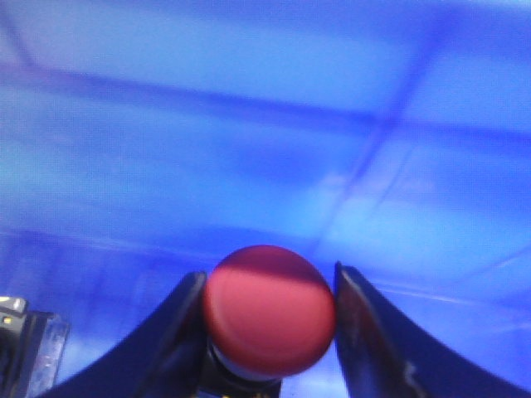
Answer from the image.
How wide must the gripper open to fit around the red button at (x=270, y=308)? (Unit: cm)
3.3cm
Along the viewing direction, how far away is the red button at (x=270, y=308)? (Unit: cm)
9.9cm
